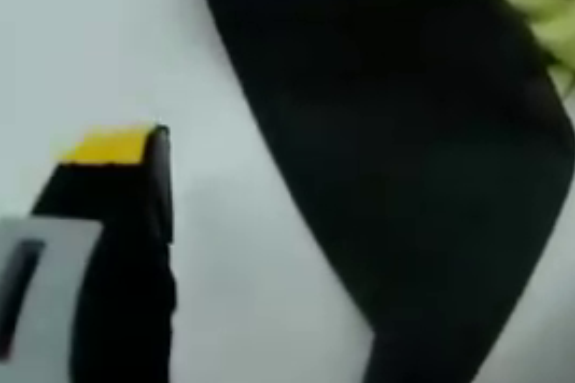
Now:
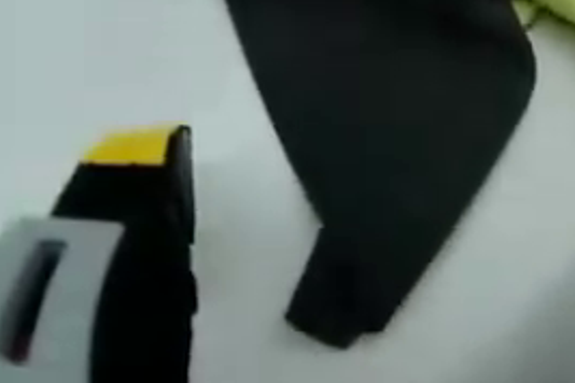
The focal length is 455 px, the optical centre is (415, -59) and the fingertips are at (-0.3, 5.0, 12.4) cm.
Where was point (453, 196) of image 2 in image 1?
[502, 300]
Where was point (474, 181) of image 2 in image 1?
[521, 282]
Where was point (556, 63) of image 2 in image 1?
out of view
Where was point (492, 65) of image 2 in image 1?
[531, 147]
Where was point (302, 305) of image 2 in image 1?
out of view
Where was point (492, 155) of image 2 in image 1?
[536, 252]
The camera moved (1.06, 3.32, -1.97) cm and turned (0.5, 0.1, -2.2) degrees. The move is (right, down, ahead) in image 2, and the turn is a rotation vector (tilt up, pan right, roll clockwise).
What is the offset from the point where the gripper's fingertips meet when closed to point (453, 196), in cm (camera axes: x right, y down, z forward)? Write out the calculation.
Same point in image 1: (502, 300)
Lens distortion: too large to triangulate
Estimated depth ≈ 13.5 cm
Right of the camera ≈ 1.3 cm
Down from the camera ≈ 8.6 cm
Offset = (right, down, depth) − fingertips = (1.3, 8.6, 13.5) − (-0.3, 5.0, 12.4) = (1.6, 3.6, 1.1) cm
Would the fingertips close on that exact spot? no
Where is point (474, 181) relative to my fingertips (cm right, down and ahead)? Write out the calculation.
Same point in image 1: (521, 282)
Lens distortion: too large to triangulate
Estimated depth ≈ 14.1 cm
Right of the camera ≈ 2.1 cm
Down from the camera ≈ 8.3 cm
Offset = (right, down, depth) − fingertips = (2.1, 8.3, 14.1) − (-0.3, 5.0, 12.4) = (2.4, 3.3, 1.7) cm
Would the fingertips close on that exact spot? no
